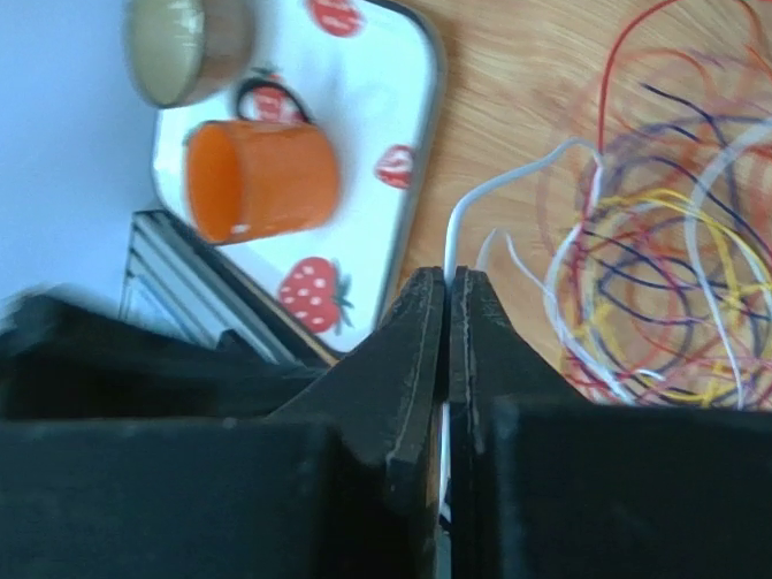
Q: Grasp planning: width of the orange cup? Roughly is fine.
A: 3 inches.
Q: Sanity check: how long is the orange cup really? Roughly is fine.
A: 5 inches.
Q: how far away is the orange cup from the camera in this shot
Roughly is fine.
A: 20 inches.
